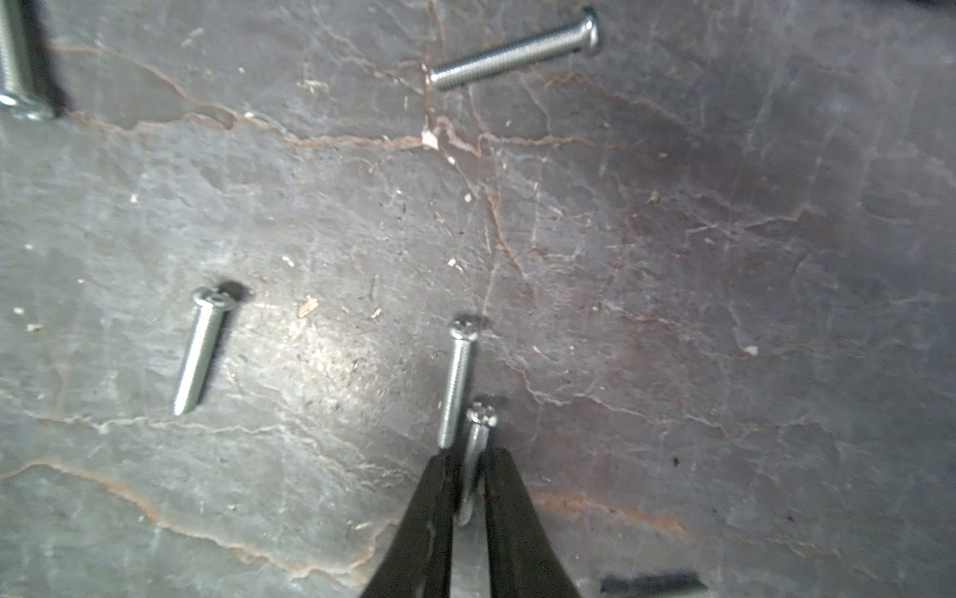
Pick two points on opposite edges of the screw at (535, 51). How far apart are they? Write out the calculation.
Real size ≈ 4.3 cm
Opposite edges: (439, 89), (598, 27)
Apparent size = √((598 - 439)² + (89 - 27)²) = 171 px
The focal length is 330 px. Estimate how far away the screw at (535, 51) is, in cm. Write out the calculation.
Distance = focal length · real size / apparent size = 330 · 4.3 / 171 = 8.3 cm
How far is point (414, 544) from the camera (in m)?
0.06
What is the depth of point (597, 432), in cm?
10.3
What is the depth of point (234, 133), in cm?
9.0
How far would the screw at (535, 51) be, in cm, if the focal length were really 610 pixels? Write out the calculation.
Distance = focal length · real size / apparent size = 610 · 4.3 / 171 = 15.3 cm
